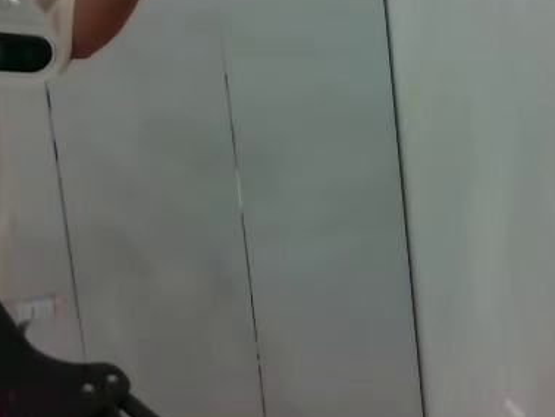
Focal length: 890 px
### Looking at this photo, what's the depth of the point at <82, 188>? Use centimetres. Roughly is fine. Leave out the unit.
174

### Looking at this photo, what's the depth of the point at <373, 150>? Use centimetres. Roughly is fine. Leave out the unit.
178

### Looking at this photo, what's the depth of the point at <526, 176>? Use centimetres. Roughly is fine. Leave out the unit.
131

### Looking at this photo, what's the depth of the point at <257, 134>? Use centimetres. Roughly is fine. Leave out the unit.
176

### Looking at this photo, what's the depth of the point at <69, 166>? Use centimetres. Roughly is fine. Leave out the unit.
173

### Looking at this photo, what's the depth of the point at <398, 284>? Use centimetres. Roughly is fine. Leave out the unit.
182

